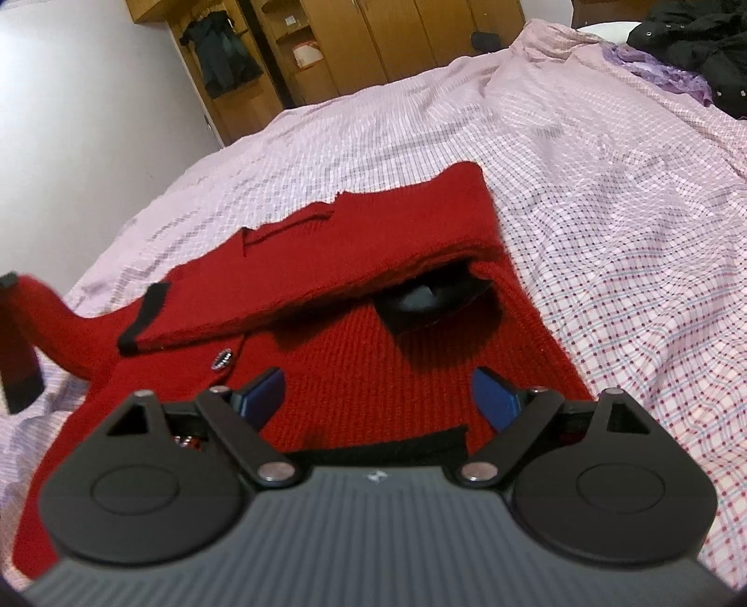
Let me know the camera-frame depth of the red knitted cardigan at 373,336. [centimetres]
20.7
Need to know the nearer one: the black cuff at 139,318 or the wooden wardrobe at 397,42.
black cuff
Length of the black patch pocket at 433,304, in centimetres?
6.3
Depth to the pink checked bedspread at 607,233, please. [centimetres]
21.6
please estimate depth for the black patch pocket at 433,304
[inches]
8.1
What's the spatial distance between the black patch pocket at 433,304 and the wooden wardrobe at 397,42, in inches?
104.4
